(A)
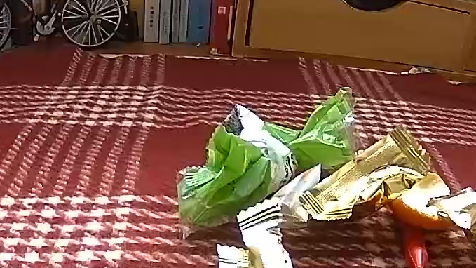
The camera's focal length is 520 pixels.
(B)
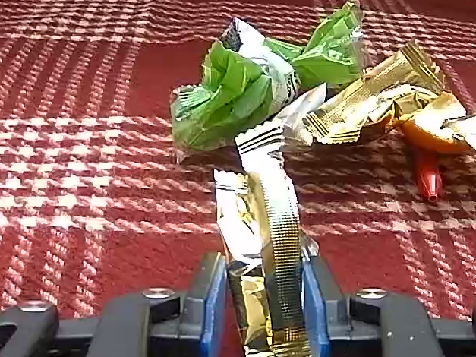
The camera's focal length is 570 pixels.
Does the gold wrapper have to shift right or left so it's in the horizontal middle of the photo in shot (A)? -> Left.
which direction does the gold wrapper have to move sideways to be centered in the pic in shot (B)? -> Left.
